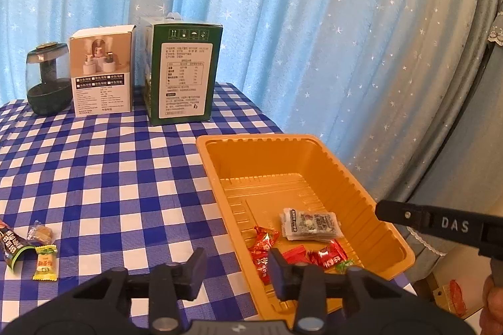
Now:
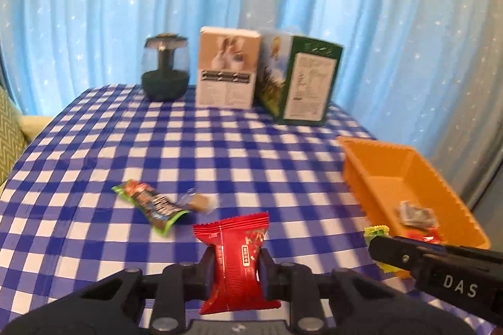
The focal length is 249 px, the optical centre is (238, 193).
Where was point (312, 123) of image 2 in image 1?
[194, 119]
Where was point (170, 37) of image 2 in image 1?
[49, 47]
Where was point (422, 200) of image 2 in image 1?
[324, 202]
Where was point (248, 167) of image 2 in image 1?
[100, 185]
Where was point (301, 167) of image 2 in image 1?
[159, 178]
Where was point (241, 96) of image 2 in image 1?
[118, 99]
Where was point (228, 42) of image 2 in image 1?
[97, 44]
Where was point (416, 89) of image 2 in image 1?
[338, 67]
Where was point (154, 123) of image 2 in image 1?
[30, 144]
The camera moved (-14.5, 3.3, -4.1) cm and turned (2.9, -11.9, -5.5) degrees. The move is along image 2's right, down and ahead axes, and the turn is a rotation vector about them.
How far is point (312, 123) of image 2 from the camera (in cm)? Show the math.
Match in image 1: (194, 119)
Lens distortion: too large to triangulate
Depth ≈ 54.5 cm
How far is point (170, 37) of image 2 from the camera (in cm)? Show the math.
Match in image 1: (49, 47)
Lens distortion: too large to triangulate
Depth ≈ 49.0 cm
